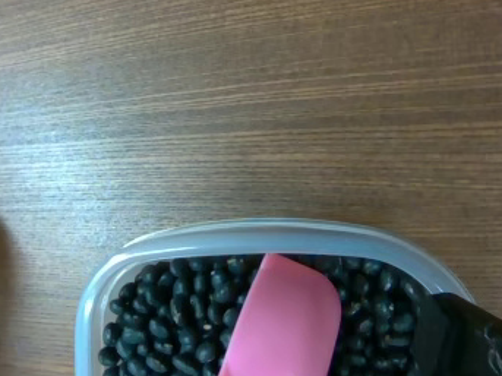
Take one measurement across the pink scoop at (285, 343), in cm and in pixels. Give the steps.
True size ≈ 3.6 cm
Edges: (235, 326), (329, 359)
Size in pixels = √((329 − 235)² + (359 − 326)²) = 100 px
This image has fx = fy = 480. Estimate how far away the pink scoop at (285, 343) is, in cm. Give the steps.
Depth = focal length × true size / size in pixels = 480 × 3.6 / 100 = 17.3 cm
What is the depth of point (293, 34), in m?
0.26
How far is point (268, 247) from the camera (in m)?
0.18
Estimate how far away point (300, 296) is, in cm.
17.8
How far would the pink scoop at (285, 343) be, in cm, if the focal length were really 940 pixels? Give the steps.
Depth = focal length × true size / size in pixels = 940 × 3.6 / 100 = 33.8 cm
